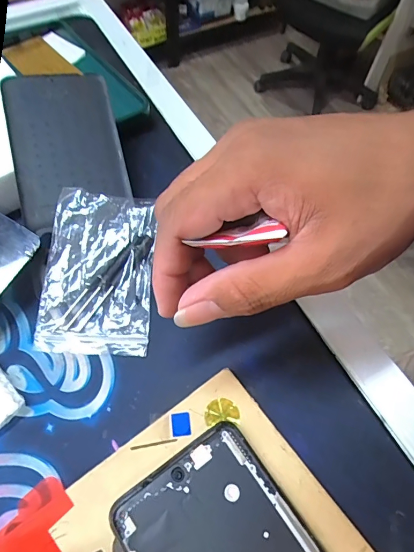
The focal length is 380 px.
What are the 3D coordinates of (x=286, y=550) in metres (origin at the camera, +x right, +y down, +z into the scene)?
(0.037, 0.129, 0.180)

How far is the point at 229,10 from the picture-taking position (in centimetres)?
168.5

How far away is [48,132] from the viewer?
0.868 feet

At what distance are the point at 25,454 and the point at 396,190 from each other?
22.1cm

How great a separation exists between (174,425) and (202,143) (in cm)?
22.6

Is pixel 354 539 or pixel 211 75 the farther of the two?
pixel 211 75

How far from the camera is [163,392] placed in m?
0.22

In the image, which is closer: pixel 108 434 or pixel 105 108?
pixel 108 434

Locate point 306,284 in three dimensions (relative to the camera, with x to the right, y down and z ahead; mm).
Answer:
(39, 3, 149)

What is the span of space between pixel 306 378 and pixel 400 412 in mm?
56

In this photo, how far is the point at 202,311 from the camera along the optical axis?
0.17 m

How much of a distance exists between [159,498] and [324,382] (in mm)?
113

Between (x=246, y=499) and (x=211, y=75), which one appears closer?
(x=246, y=499)

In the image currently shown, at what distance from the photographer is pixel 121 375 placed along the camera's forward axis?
0.23m

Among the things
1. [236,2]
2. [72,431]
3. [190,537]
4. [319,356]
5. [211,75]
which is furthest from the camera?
[211,75]

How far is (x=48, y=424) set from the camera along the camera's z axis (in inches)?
8.31

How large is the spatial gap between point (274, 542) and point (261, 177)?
0.17 m

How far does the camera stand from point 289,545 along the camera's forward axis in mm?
180

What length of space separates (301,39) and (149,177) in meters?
1.84

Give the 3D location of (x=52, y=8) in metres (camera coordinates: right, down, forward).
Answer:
(-0.169, -0.292, 0.412)

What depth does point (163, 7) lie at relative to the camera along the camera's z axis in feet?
5.26

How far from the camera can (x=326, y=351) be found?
239 millimetres

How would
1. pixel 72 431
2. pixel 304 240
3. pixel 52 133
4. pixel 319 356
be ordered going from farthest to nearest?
pixel 52 133
pixel 319 356
pixel 72 431
pixel 304 240
